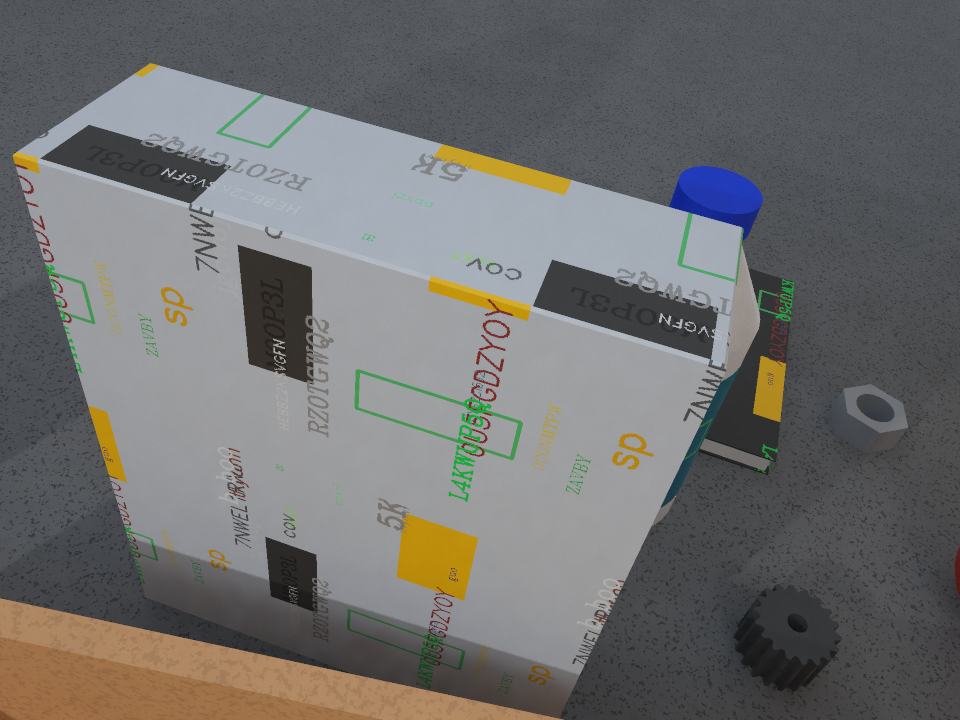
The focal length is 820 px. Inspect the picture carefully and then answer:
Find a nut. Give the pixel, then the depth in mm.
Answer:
(866, 428), 428 mm

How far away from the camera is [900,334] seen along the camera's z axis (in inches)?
20.25

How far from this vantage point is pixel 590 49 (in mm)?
764

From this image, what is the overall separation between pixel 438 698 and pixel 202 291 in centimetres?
13.3

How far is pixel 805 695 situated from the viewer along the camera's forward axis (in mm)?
334

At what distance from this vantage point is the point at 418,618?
0.272 metres

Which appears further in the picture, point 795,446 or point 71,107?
point 71,107

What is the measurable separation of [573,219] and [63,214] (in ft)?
0.400

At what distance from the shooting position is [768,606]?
334mm

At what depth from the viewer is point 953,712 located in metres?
0.337

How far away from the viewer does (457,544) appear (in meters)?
0.237

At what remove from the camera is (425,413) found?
20.4 centimetres

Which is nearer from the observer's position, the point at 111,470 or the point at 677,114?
the point at 111,470

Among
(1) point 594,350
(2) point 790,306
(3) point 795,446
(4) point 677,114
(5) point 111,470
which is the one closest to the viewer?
(1) point 594,350

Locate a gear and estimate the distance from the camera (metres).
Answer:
[787, 637], 0.325 metres

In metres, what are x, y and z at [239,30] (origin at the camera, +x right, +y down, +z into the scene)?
(-0.205, -0.281, 0.698)

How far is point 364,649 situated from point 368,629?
0.052 feet

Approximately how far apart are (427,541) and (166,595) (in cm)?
13.8

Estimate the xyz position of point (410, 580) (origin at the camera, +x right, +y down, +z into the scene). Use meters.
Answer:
(-0.022, 0.069, 0.258)
